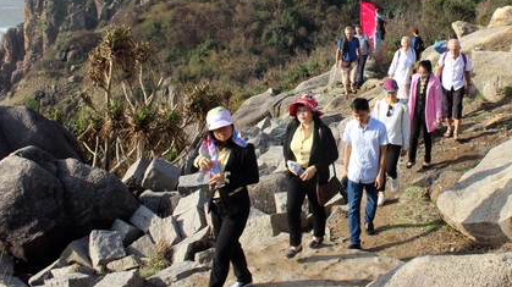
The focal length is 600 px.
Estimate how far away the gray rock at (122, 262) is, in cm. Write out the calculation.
Edge pixels: (106, 267), (139, 260)
Physical size: about 37.8 cm
Size in pixels = sqrt((139 - 106)^2 + (267 - 260)^2) = 34 px
Depth = focal length * physical size / size in pixels = 600 * 37.8 / 34 = 667.1 cm
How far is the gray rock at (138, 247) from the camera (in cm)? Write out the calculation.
Edge pixels: (127, 253), (150, 236)
Physical size: about 33.0 cm
Size in pixels = sqrt((150 - 127)^2 + (253 - 236)^2) = 29 px
Depth = focal length * physical size / size in pixels = 600 * 33.0 / 29 = 682.8 cm
